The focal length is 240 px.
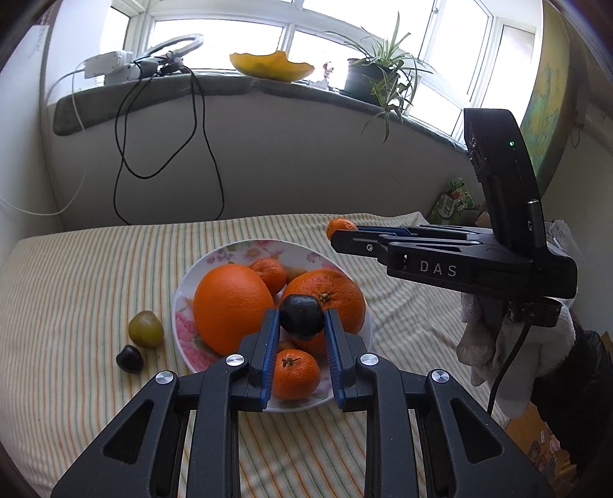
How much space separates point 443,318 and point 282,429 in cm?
24.7

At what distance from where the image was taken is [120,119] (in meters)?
0.267

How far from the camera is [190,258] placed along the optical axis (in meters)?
0.252

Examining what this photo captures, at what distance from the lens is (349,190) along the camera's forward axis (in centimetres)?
60.8

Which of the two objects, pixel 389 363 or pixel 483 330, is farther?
pixel 483 330

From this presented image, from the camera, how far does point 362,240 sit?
0.161 meters

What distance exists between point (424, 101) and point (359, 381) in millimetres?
1811

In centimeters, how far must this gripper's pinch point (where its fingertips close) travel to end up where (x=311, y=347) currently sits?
5.6

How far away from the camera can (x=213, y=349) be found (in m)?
0.158

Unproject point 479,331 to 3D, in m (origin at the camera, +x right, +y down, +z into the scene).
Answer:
(0.111, 0.048, 0.110)

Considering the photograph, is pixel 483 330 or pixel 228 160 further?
pixel 228 160

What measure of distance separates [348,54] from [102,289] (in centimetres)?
140.1

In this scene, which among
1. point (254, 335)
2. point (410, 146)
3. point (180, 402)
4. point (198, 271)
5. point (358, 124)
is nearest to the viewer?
point (180, 402)

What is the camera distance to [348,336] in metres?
0.096

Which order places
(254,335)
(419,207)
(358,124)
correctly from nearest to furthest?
(254,335), (358,124), (419,207)

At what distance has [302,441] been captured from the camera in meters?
0.139

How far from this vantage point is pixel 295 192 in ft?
1.814

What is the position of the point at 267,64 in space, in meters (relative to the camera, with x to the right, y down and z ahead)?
(-0.063, -0.350, 0.325)

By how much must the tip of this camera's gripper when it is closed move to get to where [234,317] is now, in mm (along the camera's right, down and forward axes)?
(-45, 8, 19)

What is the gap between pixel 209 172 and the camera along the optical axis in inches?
17.23

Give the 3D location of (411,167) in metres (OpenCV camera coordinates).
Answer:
(0.329, -0.261, 0.619)

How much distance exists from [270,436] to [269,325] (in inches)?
4.41

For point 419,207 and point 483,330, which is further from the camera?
point 419,207

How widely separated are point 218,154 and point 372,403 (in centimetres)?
47.1

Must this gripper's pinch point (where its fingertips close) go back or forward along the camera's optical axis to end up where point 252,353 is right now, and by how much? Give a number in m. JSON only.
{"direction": "back", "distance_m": 0.047}

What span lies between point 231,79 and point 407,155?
500mm

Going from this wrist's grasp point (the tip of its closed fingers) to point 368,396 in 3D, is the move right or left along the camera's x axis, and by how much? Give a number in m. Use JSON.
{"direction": "right", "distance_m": 0.022}
